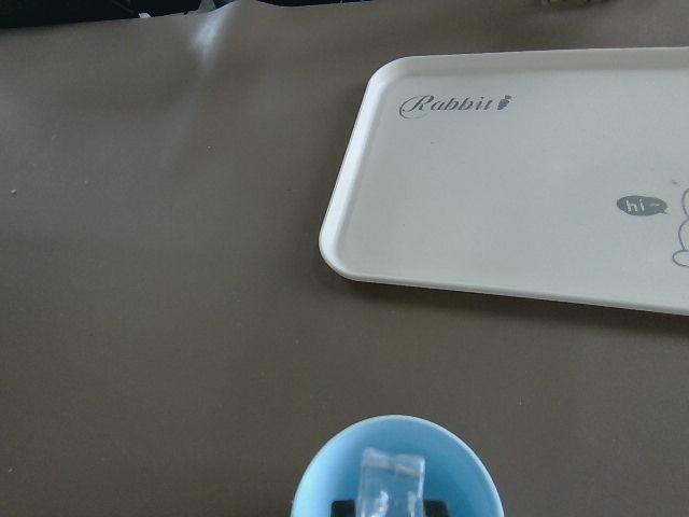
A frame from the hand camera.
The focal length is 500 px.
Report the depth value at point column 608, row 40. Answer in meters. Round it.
Depth: 0.41m.
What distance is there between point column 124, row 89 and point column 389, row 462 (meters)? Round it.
approx 0.50m
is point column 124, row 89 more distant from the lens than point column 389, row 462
yes
